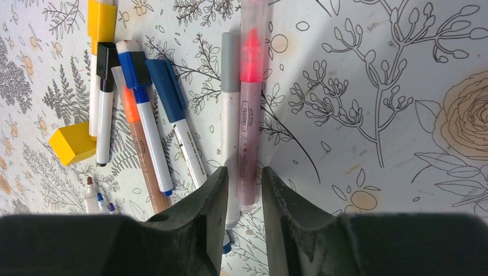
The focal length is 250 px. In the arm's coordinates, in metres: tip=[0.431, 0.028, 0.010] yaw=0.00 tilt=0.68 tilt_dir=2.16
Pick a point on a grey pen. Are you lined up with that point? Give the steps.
Grey pen: pixel (230, 114)
Spot straight below the gripper: (246, 169)
Gap right in the picture: about -0.011 m
Gap up in the picture: about 0.033 m
Picture right, in the arm's axes = (cos(yaw), sin(yaw)) = (cos(0.00), sin(0.00)) = (1.000, 0.000)
Picture up, in the arm's axes = (-sin(yaw), cos(yaw)) = (0.000, 1.000)
Move = gap right * picture right + gap up * picture up = -0.011 * (1.000, 0.000) + 0.033 * (0.000, 1.000) = (-0.011, 0.033) m
New position = tip + move = (0.431, 0.028) + (-0.011, 0.033) = (0.420, 0.061) m
Length of the move = sqrt((-0.011)^2 + 0.033^2) = 0.035 m
Lined up (within 0.02 m)? 0.035 >= 0.02, so no
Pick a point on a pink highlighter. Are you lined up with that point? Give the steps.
Pink highlighter: pixel (250, 126)
Spot straight below the gripper: (246, 169)
Gap right in the picture: about 0.002 m
Gap up in the picture: about 0.027 m
Picture right, in the arm's axes = (cos(yaw), sin(yaw)) = (cos(0.00), sin(0.00)) = (1.000, 0.000)
Picture up, in the arm's axes = (-sin(yaw), cos(yaw)) = (0.000, 1.000)
Move = gap right * picture right + gap up * picture up = 0.002 * (1.000, 0.000) + 0.027 * (0.000, 1.000) = (0.002, 0.027) m
New position = tip + move = (0.431, 0.028) + (0.002, 0.027) = (0.433, 0.055) m
Length of the move = sqrt(0.002^2 + 0.027^2) = 0.027 m
Lined up (within 0.02 m)? 0.027 >= 0.02, so no
